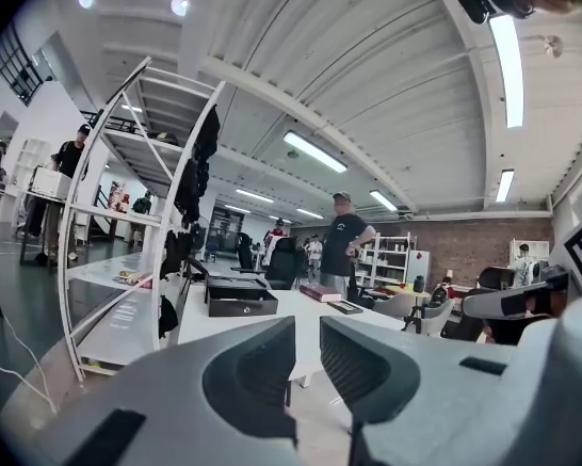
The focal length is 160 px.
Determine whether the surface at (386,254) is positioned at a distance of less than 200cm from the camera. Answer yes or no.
No
